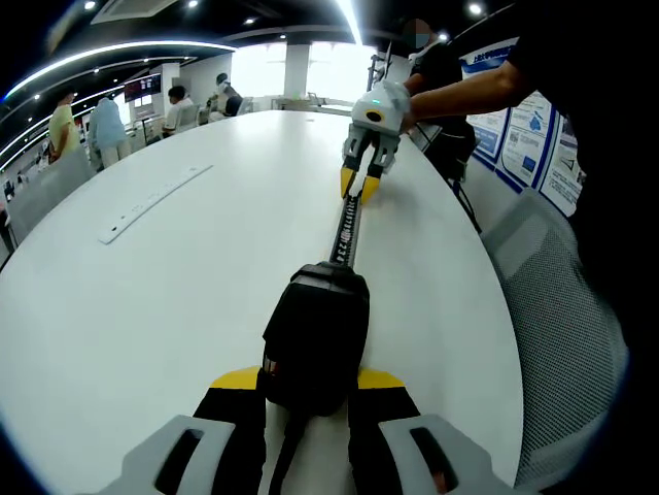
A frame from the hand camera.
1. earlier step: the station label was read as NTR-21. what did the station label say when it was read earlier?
the station label said NTR-21.
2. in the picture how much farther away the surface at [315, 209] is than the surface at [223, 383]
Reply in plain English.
Relative to the surface at [223, 383], the surface at [315, 209] is further back by 8.7 inches.
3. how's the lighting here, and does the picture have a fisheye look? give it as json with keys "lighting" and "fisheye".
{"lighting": "bright", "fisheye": true}
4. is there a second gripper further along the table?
yes, there is
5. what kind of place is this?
it looks like an indoor office or workspace with people in the background.
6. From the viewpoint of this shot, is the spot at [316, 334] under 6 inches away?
Yes.
